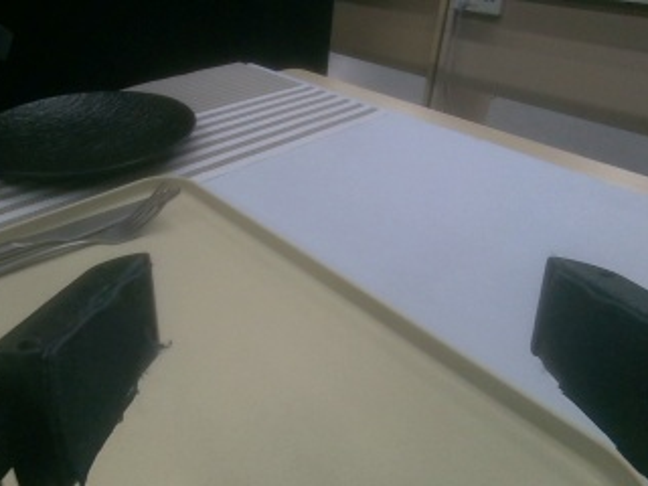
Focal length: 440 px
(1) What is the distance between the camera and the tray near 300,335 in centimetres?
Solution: approx. 25 cm
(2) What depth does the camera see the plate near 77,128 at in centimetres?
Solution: approx. 45 cm
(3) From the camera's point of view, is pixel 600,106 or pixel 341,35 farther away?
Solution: pixel 341,35
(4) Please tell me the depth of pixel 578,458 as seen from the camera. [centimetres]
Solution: approx. 20 cm
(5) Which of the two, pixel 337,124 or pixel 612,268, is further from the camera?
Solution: pixel 337,124
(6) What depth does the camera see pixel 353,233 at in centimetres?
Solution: approx. 34 cm
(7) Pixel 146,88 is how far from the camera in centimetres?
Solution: approx. 57 cm
